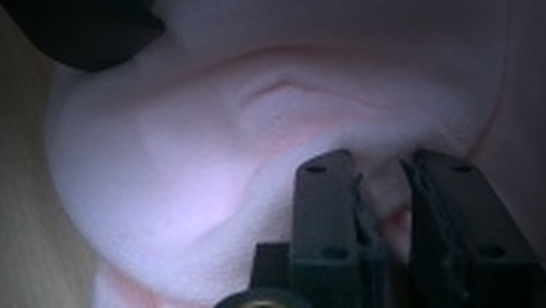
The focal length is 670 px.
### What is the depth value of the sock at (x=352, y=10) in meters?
0.090

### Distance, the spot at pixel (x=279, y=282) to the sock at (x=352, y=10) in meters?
0.038

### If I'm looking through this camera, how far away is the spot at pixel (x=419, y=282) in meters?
0.085

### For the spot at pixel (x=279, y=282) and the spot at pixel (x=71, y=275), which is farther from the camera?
spot at pixel (x=71, y=275)

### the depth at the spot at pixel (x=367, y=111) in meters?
0.098

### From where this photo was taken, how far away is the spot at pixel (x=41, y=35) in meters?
0.104

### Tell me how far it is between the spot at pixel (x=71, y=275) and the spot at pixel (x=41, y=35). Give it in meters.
0.040

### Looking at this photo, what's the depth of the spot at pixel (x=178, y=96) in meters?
0.097

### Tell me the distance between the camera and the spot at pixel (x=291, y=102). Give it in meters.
0.097

